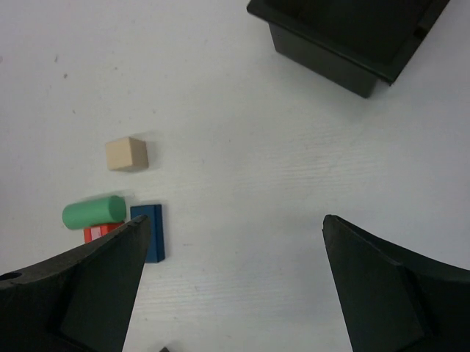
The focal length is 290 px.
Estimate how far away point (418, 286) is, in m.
0.070
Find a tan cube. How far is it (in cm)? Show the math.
Location: (126, 153)
Edge pixels: (107, 157), (146, 152)
Size in the image = √((146 − 107)² + (157 − 152)²) = 39 px
Real size ≈ 3.9 cm
Depth = focal length × real size ÷ size in the image = 290 × 3.9 ÷ 39 = 29.0 cm
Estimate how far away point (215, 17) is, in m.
0.299
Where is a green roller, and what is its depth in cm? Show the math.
Location: (103, 210)
Edge pixels: (63, 218), (126, 207)
Size in the image = √((126 − 63)² + (218 − 207)²) = 64 px
Real size ≈ 6.4 cm
Depth = focal length × real size ÷ size in the image = 290 × 6.4 ÷ 64 = 29.0 cm
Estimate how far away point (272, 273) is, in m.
0.272
